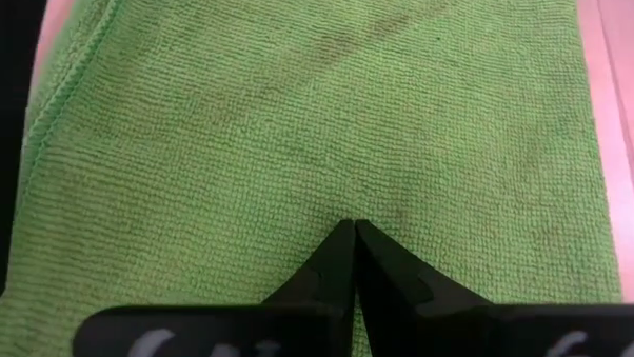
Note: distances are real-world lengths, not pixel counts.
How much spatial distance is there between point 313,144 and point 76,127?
2.89 inches

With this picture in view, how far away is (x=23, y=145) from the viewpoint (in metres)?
0.10

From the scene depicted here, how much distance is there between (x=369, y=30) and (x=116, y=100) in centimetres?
8.9

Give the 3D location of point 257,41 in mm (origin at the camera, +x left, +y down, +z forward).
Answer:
(21, -48, 118)

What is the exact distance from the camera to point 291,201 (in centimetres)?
10.2

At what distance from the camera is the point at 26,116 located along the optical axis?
0.10 metres

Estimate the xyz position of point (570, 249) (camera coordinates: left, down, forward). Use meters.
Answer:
(-0.078, 0.022, 0.104)

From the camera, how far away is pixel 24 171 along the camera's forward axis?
0.10m

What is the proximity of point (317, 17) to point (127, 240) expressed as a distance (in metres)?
0.10

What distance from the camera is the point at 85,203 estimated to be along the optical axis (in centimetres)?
9.6

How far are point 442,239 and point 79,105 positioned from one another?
0.396ft

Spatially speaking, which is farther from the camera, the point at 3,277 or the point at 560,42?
the point at 560,42

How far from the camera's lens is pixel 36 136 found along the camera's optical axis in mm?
101

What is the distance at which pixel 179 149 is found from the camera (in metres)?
0.10

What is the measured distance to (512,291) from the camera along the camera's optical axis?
0.10 meters

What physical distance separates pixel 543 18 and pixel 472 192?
0.08 metres

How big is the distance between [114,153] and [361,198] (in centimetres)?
7.6

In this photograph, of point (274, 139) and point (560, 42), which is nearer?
point (274, 139)

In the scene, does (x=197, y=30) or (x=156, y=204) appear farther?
(x=197, y=30)

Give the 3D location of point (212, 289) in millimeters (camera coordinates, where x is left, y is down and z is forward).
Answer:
(29, 30, 93)

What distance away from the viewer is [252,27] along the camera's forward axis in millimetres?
119
